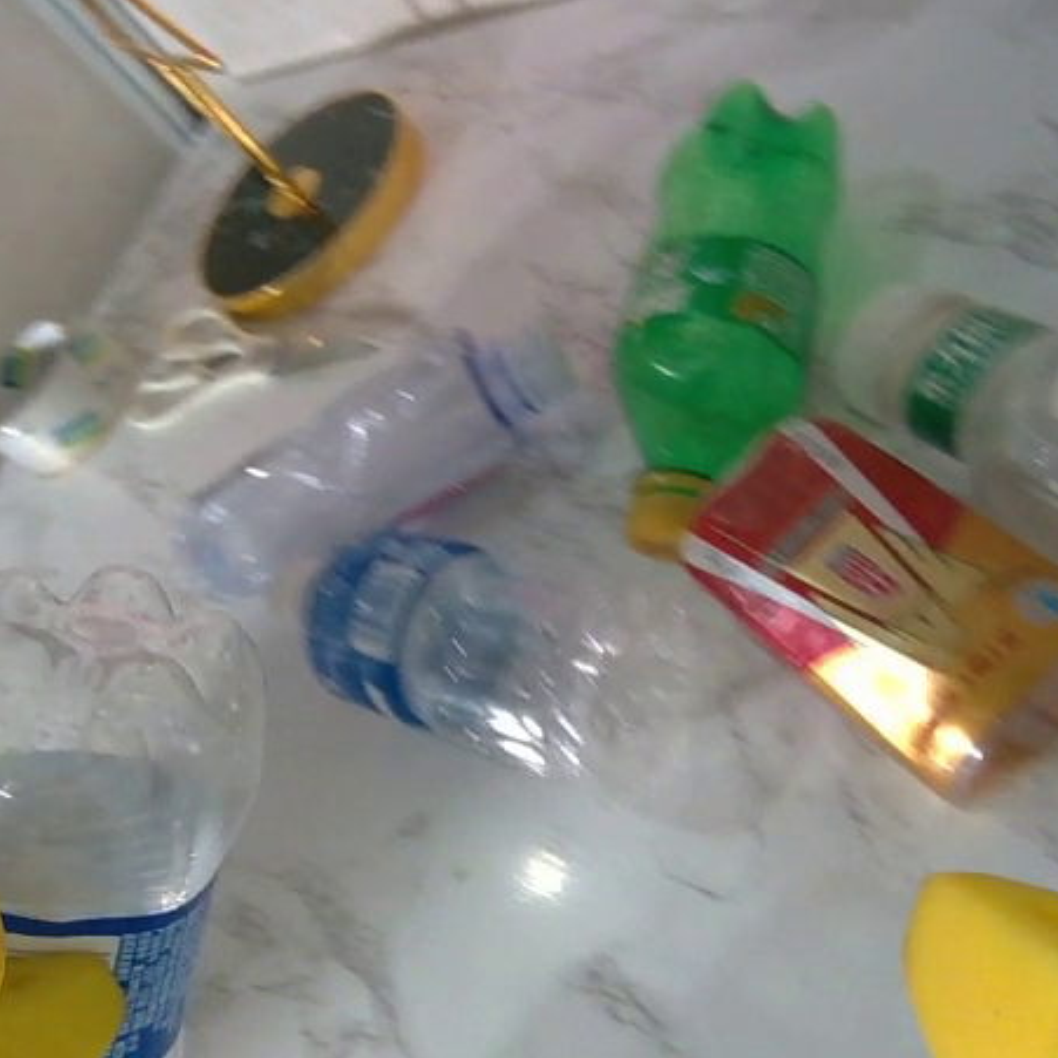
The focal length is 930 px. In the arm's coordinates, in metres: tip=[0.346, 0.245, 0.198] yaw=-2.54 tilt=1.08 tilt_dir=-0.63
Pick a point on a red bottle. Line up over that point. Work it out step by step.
Red bottle: pixel (894, 611)
Spot straight below the gripper: (850, 1044)
Offset right in the image ≈ 0.039 m
Offset up in the image ≈ 0.082 m
Image right, in the arm's axes = (cos(yaw), sin(yaw)) = (cos(-2.54), sin(-2.54)) = (-0.824, -0.566)
Image up, in the arm's axes = (-sin(yaw), cos(yaw)) = (0.566, -0.824)
Move = offset right · image right + offset up · image up = 0.039 · (-0.824, -0.566) + 0.082 · (0.566, -0.824) = (0.014, -0.090) m
New position = tip + move = (0.346, 0.245) + (0.014, -0.090) = (0.360, 0.155) m
Distance to move = √(0.014² + (-0.090)²) = 0.091 m
Already lined up (within 0.02 m)? 0.091 ≥ 0.02, so no
